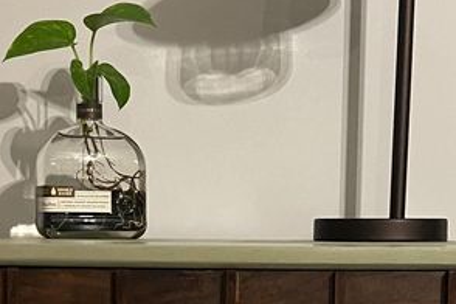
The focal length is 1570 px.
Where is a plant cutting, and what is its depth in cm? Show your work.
Pixel: (89, 146)
Endpoints: (86, 16), (95, 233)
Size in the image = sqrt((95 - 86)^2 + (233 - 16)^2) = 217 px
Physical size: about 21.7 cm
Depth = focal length * physical size / size in the image = 1570 * 21.7 / 217 = 157.0 cm
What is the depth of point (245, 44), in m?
1.746
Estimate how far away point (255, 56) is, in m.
1.747
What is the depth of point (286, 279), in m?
1.350
